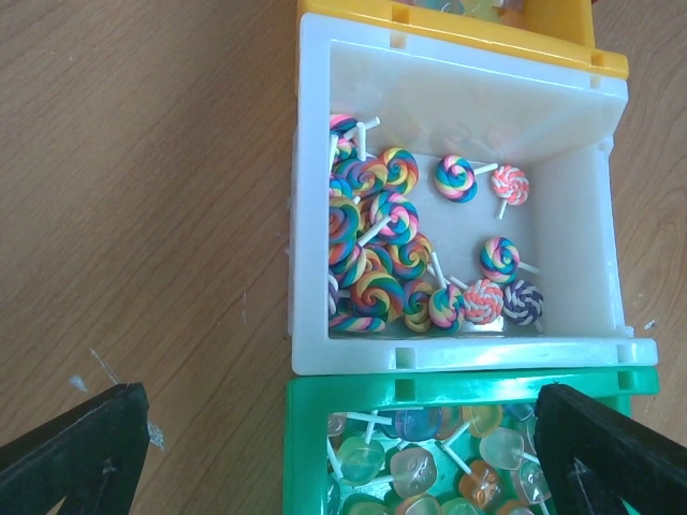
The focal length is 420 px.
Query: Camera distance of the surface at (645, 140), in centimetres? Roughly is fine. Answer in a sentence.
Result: The range from the camera to the surface at (645, 140) is 29cm.
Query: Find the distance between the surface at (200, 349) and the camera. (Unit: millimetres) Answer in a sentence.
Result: Along the camera's viewing axis, the surface at (200, 349) is 189mm out.
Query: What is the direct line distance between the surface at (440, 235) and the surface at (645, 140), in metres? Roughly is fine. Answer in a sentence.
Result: The distance from the surface at (440, 235) to the surface at (645, 140) is 0.18m.
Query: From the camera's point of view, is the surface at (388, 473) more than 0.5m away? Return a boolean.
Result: false
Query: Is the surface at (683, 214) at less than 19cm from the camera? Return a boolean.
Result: false
